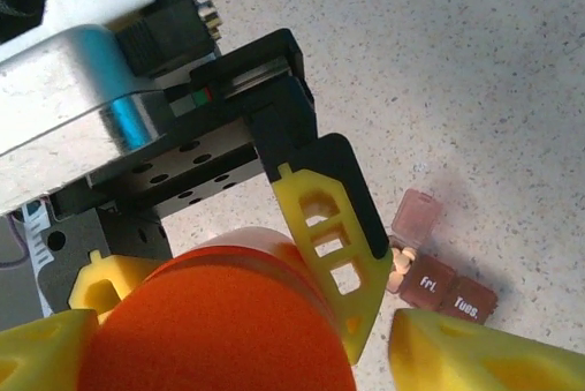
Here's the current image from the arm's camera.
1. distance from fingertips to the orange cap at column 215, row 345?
1.9 centimeters
